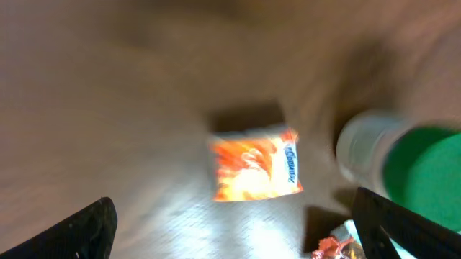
Query: gripper has to go left to reach the orange packet? (yes/no)
Result: No.
Query: How deep is the orange packet relative to the fingertips, in the gripper's pointing direction?
Result: 80 mm.
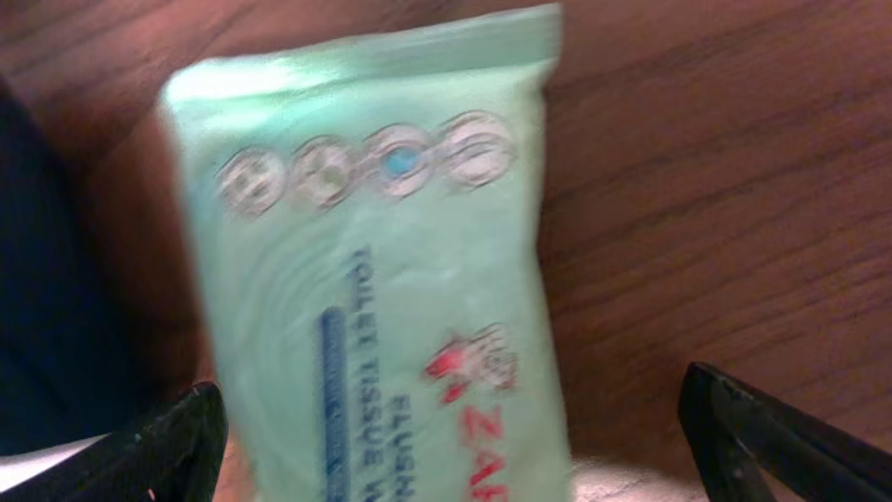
Query: gripper has to go left to reach the green packet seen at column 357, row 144? (yes/no)
Result: Yes.
Query: How deep is the green packet relative to the fingertips, in the gripper's pointing direction?
Result: 35 mm.
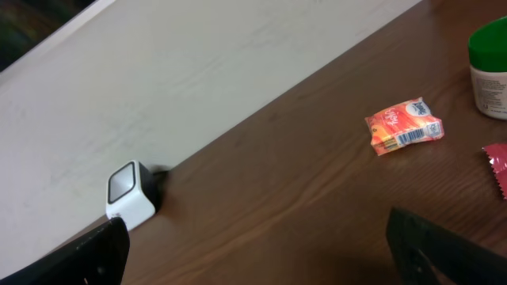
Query: gripper has to go left to reach the orange packet? (yes/no)
Result: No.
Query: How deep is the orange packet relative to the fingertips, in the gripper's pointing direction?
Result: 202 mm.
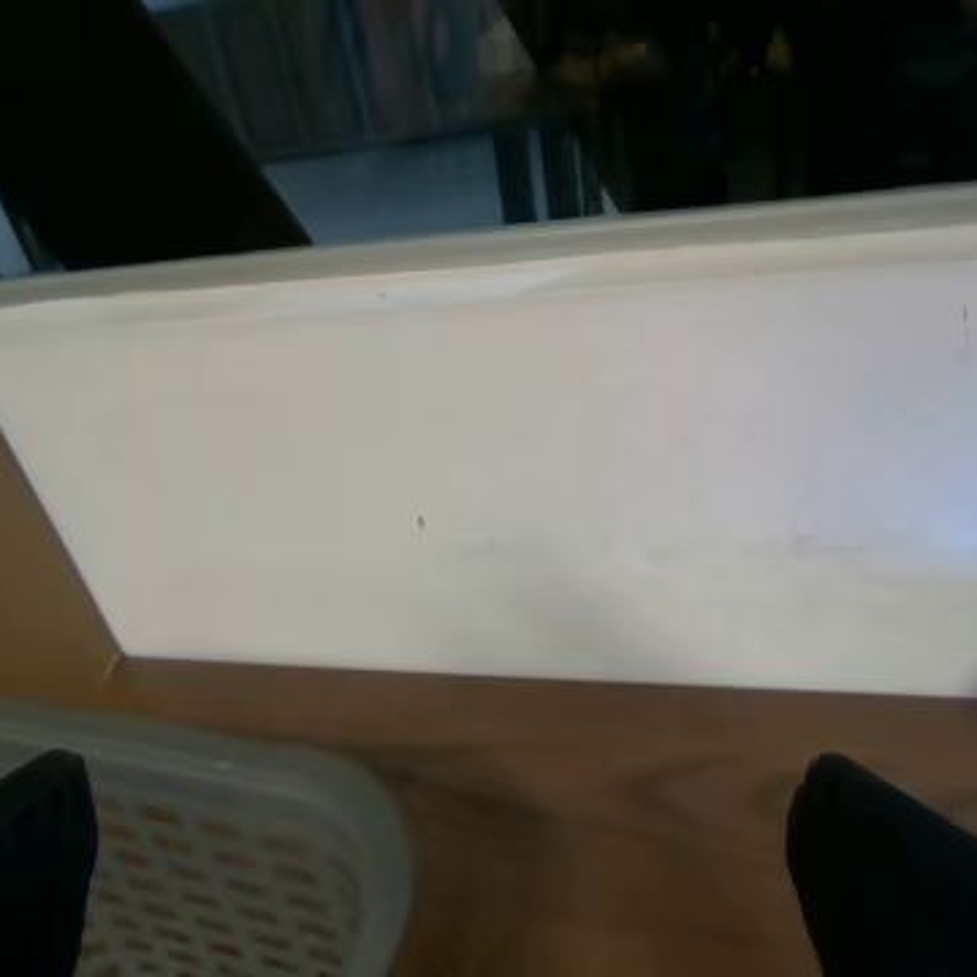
Query: gripper has to go left to reach the perforated grey basket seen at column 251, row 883? (yes/no)
Result: Yes.
Query: How deep is the perforated grey basket relative to the fingertips, in the gripper's pointing direction?
Result: 229 mm.
